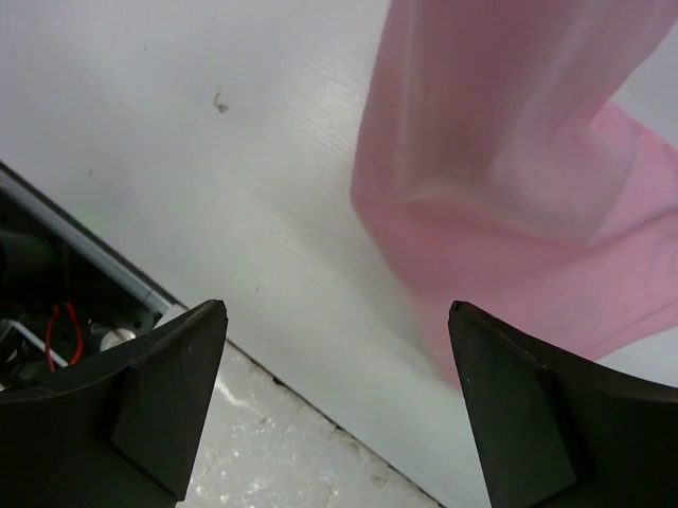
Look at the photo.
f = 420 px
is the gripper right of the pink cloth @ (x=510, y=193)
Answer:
No.
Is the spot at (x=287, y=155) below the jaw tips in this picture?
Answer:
No.
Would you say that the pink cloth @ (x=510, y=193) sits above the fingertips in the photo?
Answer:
Yes.
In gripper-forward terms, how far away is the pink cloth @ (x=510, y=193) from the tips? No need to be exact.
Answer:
~14 centimetres.
